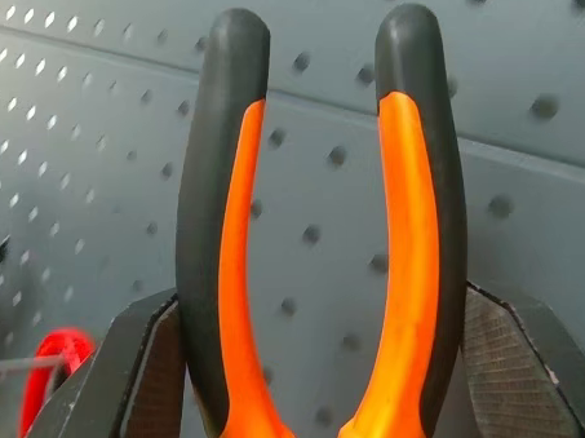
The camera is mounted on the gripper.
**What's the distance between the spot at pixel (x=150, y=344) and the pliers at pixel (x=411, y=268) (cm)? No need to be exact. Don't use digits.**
four centimetres

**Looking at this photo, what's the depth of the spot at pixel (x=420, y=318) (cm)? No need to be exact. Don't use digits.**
eight centimetres

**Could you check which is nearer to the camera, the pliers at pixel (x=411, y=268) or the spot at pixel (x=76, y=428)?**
the spot at pixel (x=76, y=428)

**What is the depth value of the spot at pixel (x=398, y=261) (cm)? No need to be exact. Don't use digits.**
nine centimetres

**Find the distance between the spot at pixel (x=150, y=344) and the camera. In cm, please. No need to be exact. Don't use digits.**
seven centimetres

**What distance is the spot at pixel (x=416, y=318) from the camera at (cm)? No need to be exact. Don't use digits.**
eight centimetres

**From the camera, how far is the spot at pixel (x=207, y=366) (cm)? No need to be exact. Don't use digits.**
eight centimetres

